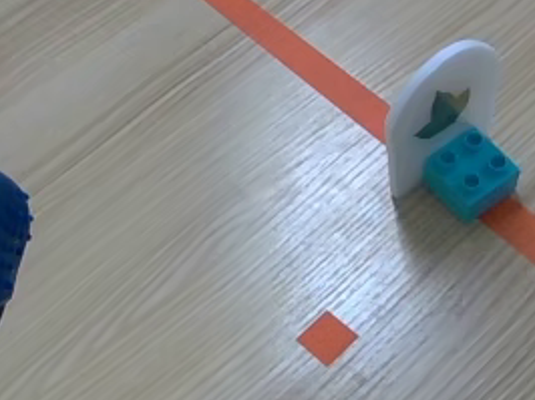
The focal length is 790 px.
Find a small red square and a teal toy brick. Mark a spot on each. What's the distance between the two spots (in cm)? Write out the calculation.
Small red square: at (330, 336), depth ~ 35.6 cm
Teal toy brick: at (467, 173), depth ~ 36.3 cm
Offset across the image ~ 9.7 cm
Depth offset = 36.3 - 35.6 = 0.7 cm
Distance = sqrt(offset across the image**2 + depth offset**2) = sqrt(9.7**2 + 0.7**2) = 9.7 cm
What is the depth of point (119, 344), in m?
0.372
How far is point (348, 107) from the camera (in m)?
0.429
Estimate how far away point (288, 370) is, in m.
0.350
